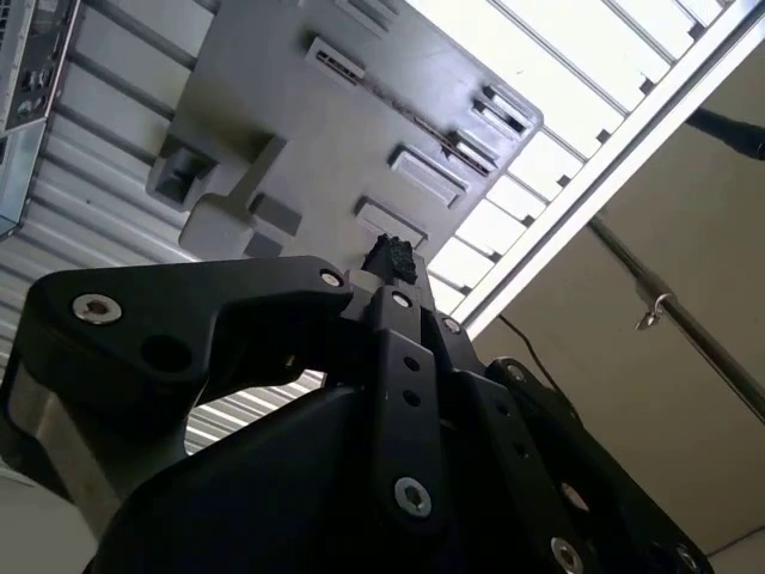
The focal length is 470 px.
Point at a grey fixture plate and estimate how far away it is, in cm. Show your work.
Location: (258, 84)
Opposite edges: (213, 22), (459, 221)
Span in the image = sqrt((459 - 213)**2 + (221 - 22)**2) = 316 px
Actual span ~ 21.4 cm
Distance from the camera = focal length * actual span / span in the image = 470 * 21.4 / 316 = 31.8 cm
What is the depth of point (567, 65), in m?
0.314
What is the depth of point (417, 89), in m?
0.314
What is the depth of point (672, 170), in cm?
116.6
